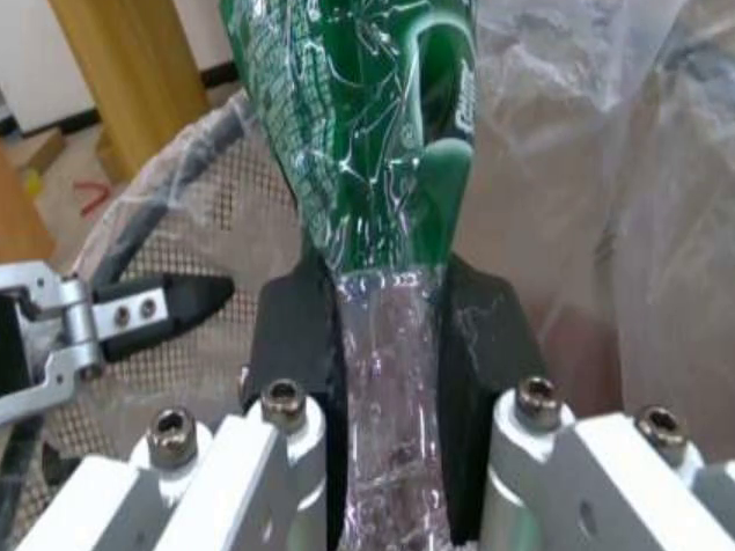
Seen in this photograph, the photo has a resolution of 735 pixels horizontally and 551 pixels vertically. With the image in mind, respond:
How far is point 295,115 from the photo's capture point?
0.343 feet

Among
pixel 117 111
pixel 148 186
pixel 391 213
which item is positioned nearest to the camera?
pixel 391 213

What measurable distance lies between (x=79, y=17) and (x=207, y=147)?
1125 mm

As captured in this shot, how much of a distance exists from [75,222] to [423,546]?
1502mm

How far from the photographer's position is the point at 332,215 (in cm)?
10.5

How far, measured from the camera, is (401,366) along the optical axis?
0.349ft

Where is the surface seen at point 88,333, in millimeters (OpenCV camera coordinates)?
(-96, 15, 188)

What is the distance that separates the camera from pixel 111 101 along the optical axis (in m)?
1.227

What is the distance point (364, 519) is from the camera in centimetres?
11.1

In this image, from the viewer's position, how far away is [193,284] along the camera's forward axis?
22.3cm

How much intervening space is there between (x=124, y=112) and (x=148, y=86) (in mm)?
112

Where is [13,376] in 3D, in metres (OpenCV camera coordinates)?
(-0.112, 0.024, 0.170)

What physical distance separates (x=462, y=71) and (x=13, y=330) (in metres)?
0.151

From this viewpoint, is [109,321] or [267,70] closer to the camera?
[267,70]

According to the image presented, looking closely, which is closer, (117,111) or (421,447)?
(421,447)

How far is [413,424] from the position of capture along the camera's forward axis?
0.353ft

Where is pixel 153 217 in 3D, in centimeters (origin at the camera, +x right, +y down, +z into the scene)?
(-8.5, -1.8, 22.0)

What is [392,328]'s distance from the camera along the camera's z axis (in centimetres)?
10.6

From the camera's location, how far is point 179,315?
0.217 m

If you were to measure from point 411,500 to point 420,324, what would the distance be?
2.6 cm

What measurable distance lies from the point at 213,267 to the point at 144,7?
1.301m

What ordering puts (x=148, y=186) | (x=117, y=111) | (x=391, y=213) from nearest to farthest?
(x=391, y=213) < (x=148, y=186) < (x=117, y=111)
